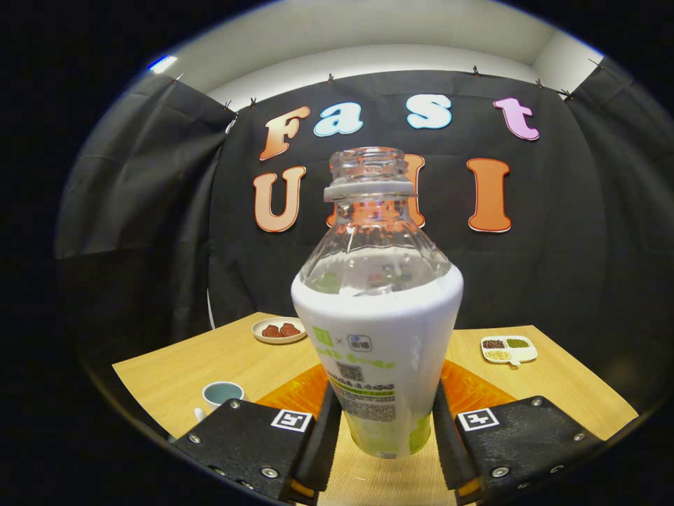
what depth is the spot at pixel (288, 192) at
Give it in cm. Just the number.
93.2
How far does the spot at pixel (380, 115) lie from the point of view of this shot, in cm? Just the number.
79.5
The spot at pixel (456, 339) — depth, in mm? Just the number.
566
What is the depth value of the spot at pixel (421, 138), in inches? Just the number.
28.5
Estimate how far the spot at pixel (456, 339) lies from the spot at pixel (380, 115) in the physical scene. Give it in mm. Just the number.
1009
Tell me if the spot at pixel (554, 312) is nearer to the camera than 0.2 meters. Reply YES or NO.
NO
